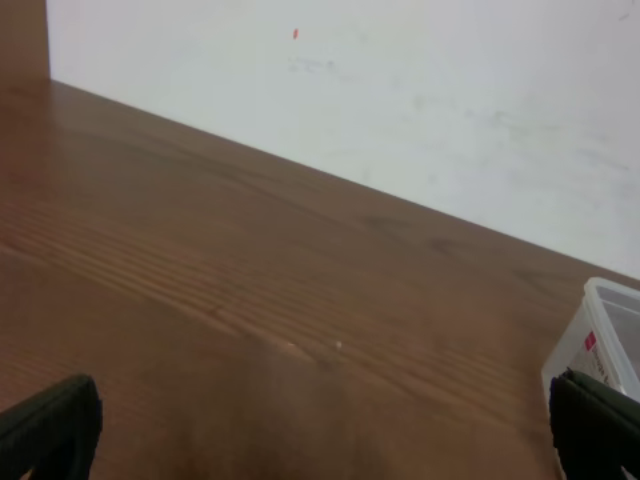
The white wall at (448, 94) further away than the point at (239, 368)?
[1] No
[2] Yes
[2] Yes
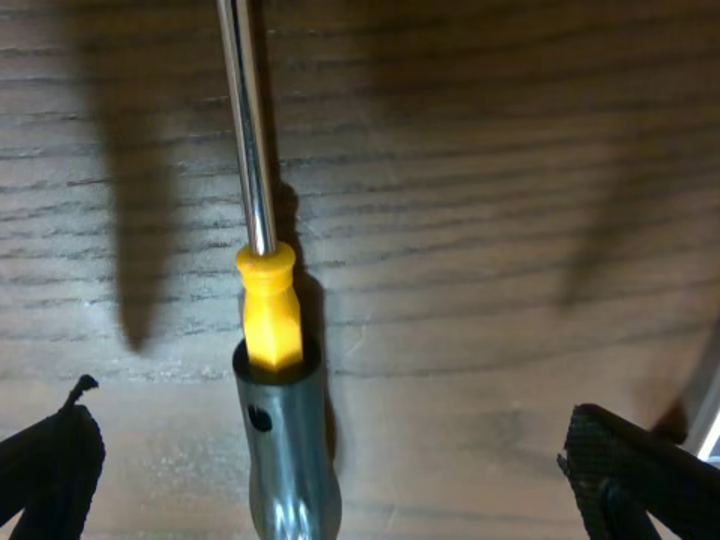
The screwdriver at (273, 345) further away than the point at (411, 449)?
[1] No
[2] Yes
[1] No
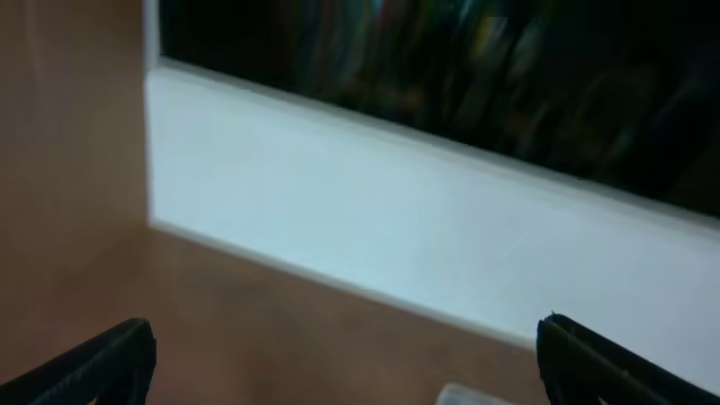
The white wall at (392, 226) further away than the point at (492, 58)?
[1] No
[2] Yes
[2] Yes
